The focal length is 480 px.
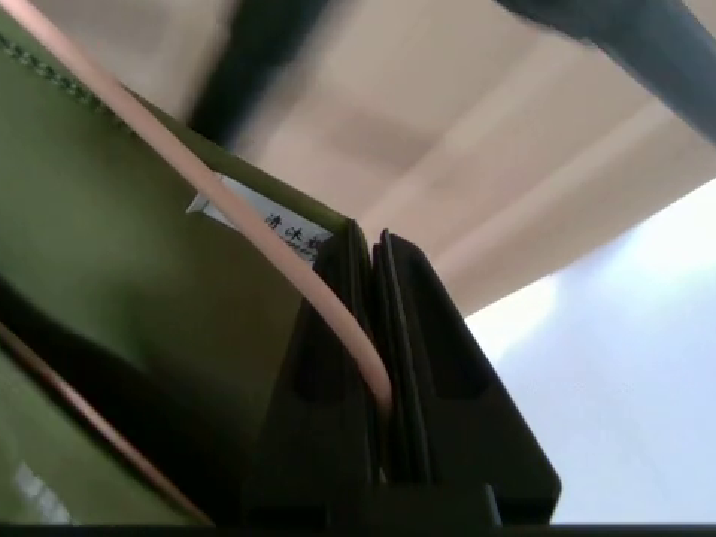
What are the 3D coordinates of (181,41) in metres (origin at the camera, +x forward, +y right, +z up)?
(0.435, -0.160, 0.206)

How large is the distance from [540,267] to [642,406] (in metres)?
0.261

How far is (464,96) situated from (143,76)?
0.356 metres

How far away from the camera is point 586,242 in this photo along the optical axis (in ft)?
2.625

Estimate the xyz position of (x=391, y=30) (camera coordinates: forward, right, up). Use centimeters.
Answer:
(47.9, 3.3, 23.2)

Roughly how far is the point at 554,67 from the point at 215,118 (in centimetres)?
38.8

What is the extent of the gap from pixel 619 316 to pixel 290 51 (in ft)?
2.068

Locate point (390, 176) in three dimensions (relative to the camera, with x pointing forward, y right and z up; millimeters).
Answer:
(692, 45, 128)

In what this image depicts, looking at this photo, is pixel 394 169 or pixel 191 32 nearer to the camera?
pixel 191 32

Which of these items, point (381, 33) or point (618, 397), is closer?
point (381, 33)

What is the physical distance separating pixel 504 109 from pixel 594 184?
0.214 meters

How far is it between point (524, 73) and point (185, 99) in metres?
0.380

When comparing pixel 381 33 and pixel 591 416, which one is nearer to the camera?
pixel 381 33

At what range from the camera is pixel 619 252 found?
0.778m

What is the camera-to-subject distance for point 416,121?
60.8 centimetres

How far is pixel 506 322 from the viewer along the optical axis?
0.922 m

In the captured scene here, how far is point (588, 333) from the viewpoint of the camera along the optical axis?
0.809 m

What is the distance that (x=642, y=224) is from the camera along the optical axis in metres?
0.755

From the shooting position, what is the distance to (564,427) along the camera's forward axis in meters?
0.826

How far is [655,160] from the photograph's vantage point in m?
0.689

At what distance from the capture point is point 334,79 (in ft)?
1.705
